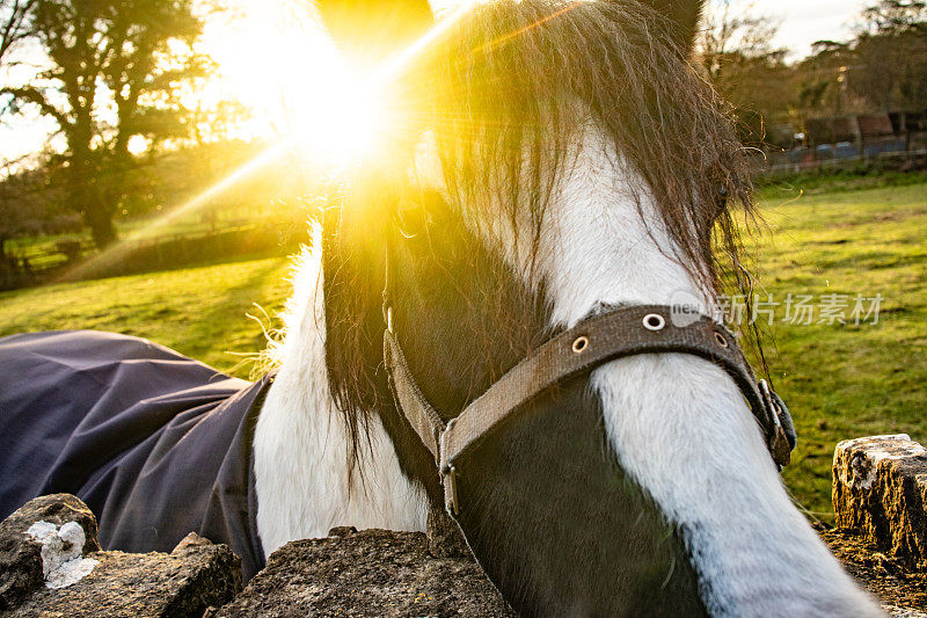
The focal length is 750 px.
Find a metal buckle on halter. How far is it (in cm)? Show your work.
Location: (778, 429)
Opposite edges: (764, 380), (785, 466)
Size in the image = √((785 - 764)² + (466 - 380)²) = 89 px
Actual size ≈ 6.0 cm
Depth = focal length · actual size / size in the image = 750 · 6.0 / 89 = 50.6 cm
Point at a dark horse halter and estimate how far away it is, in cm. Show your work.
Location: (571, 364)
Opposite edges: (394, 395), (745, 361)
Size in the image = √((745 - 394)² + (395 - 361)²) = 353 px
Actual size ≈ 21.1 cm
Depth = focal length · actual size / size in the image = 750 · 21.1 / 353 = 44.8 cm
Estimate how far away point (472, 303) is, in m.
0.509
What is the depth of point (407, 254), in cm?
56.9
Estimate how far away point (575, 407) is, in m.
0.437
